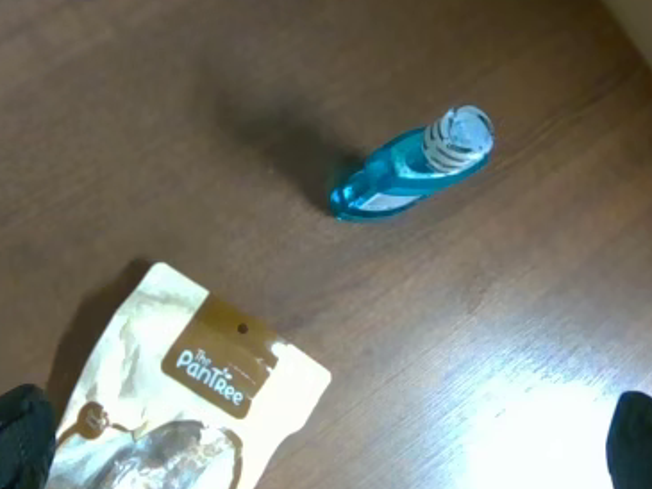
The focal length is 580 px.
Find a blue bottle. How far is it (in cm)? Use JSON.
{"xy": [434, 154], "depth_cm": 32.9}
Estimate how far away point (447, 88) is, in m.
0.521
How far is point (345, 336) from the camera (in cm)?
45.4
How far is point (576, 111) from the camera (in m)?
0.549
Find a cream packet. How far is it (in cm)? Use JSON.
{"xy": [197, 389], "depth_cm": 38.7}
